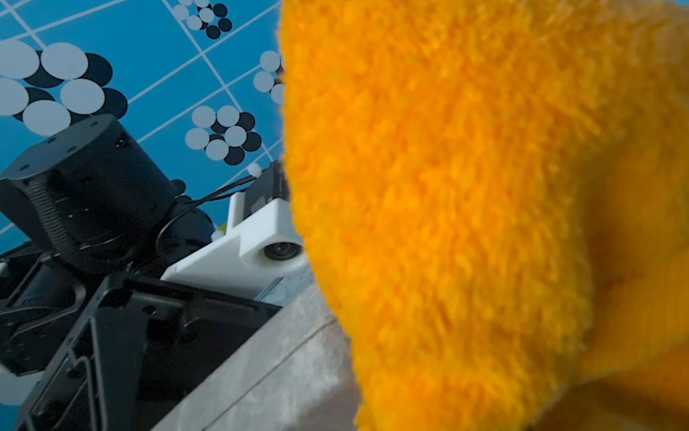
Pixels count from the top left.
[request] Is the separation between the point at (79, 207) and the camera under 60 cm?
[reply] Yes.
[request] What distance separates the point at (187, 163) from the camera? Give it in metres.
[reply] 0.787 m.
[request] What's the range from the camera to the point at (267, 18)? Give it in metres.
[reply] 0.746 m.
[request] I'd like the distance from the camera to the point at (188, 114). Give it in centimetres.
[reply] 75.7 cm.
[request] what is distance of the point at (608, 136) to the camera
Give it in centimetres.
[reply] 4.4 cm.
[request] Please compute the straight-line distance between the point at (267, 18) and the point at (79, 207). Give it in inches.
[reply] 22.8 in.
